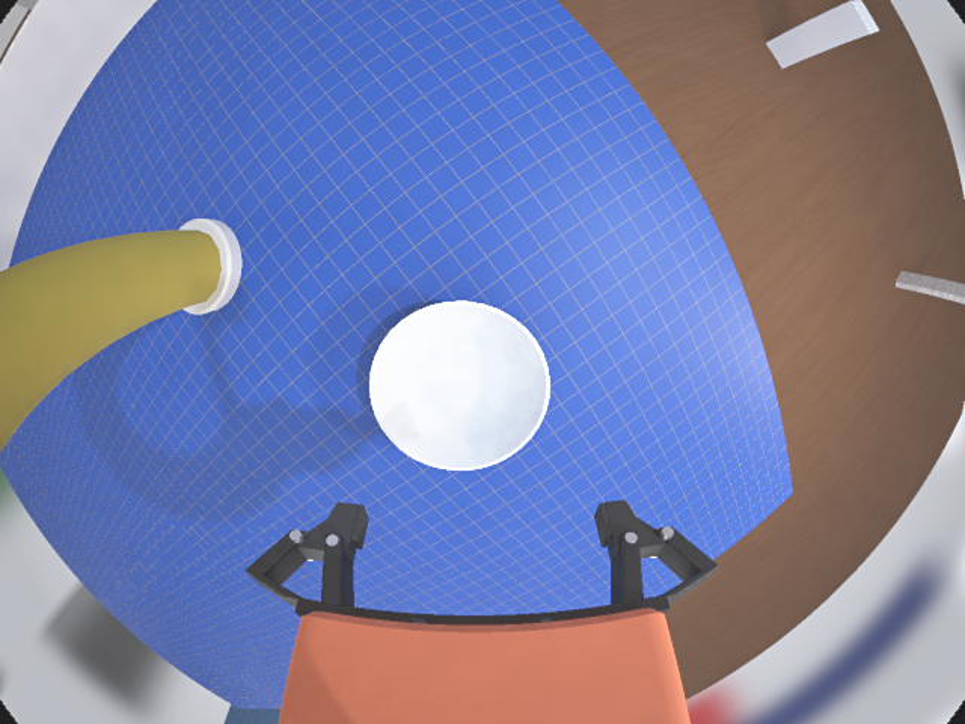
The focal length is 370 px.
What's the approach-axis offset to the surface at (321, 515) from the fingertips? 13.2 centimeters
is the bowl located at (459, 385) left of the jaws Yes
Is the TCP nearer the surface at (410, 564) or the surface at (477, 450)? The surface at (477, 450)
